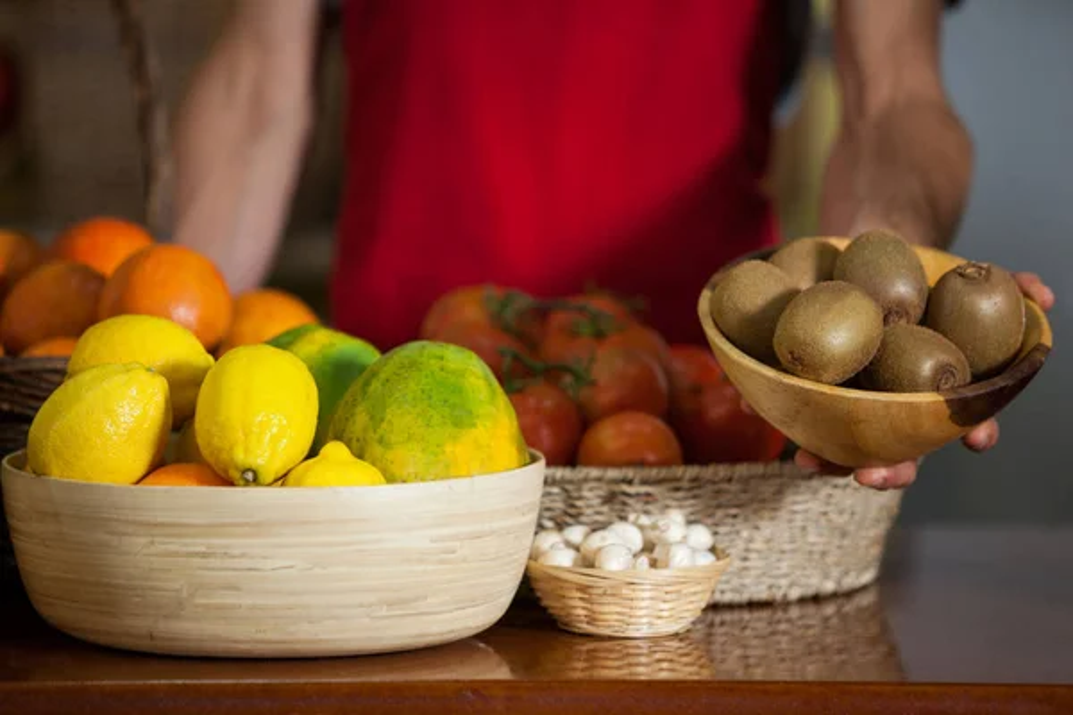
What is the direct line distance between the point at (607, 490) and the mushroom pile near (628, 544) in centimeters? Round it. Spell it out.
Answer:
Eight centimetres.
Estimate how far from the lens the mushroom pile near (628, 544) is. In centimeters, please. Round it. Spell it out.
Answer:
One hundred thirty-nine centimetres.
What depth does the camera see the wooden bowl of kiwi near (871, 342) at in centimeters? Round it. Spell it out.
Answer:
One hundred thirty-five centimetres.
Can you tell me whether the point at (607, 490) or the point at (354, 519) is closer to the camera?
Answer:
The point at (354, 519).
Give the depth of the point at (904, 295) relative to the camera. In centimeters, please. Round it. Spell it out.
Answer:
One hundred forty-one centimetres.
What is the distance between the camera and the point at (971, 290) in centimeters? Round it. Spell it out.
Answer:
One hundred forty centimetres.
